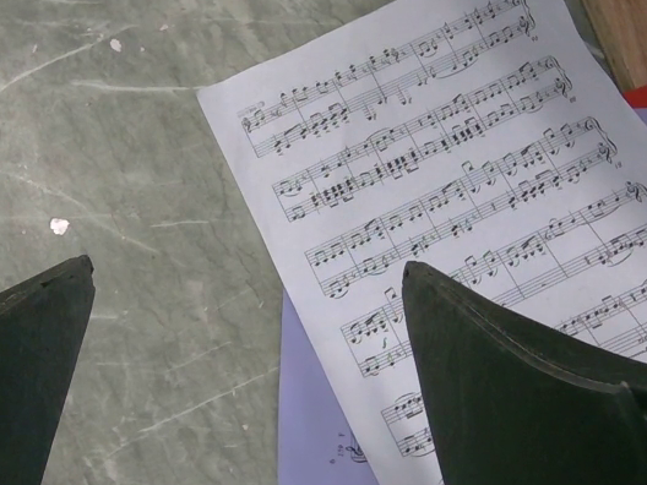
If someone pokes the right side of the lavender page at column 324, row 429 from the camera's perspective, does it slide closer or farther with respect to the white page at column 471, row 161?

Farther.

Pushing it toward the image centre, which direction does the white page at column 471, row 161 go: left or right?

Left.

